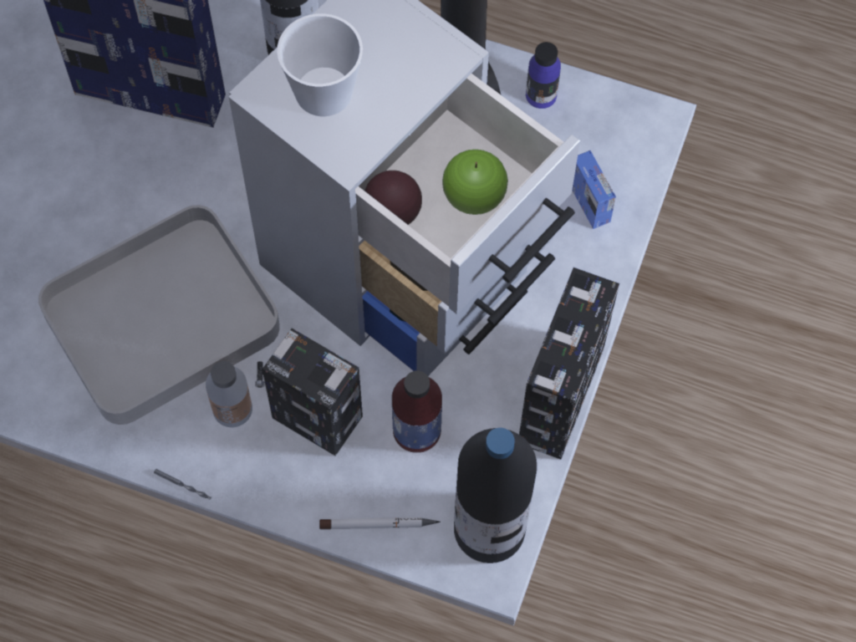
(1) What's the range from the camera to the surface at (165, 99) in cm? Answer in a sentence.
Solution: It's roughly 238 cm from the lens.
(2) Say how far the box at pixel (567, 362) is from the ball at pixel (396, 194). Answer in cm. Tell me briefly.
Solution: ~28 cm
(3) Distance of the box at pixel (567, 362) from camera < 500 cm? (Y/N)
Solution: Y.
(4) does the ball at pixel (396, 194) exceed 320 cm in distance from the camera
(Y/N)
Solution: N.
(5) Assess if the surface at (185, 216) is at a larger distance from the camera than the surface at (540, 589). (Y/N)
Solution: N.
